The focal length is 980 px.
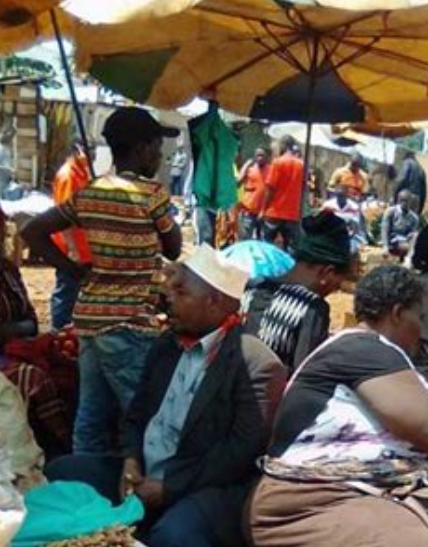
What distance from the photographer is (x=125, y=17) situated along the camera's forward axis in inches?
169

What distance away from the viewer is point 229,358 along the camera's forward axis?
3.87 meters

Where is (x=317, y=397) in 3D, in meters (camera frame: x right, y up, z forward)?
(0.39, -0.46, 3.64)

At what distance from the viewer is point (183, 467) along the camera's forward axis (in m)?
3.85

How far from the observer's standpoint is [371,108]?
708 cm

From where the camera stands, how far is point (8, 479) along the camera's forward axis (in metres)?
3.04

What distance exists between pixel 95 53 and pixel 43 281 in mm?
7855

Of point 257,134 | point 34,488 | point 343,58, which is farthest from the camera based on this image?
point 257,134

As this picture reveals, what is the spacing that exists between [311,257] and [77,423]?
1383 mm

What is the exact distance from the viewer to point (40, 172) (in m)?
23.3

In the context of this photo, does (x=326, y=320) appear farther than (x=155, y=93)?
No

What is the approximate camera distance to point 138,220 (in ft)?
14.4

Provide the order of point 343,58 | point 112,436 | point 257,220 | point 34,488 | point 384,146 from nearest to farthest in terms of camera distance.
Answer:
point 34,488
point 112,436
point 343,58
point 257,220
point 384,146

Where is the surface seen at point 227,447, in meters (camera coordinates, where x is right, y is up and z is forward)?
(0.06, -0.69, 3.85)

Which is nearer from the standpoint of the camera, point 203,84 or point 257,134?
point 203,84

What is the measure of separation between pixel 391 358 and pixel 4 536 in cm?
156

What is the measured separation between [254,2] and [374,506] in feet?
9.03

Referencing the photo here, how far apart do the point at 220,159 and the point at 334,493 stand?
3.46m

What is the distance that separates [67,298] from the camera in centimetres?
626

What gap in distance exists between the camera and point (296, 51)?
6420 mm

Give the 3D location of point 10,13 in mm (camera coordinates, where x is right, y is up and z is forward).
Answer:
(-1015, 1292, 4903)

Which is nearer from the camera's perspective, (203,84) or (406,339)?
(406,339)

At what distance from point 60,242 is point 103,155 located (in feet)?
52.6
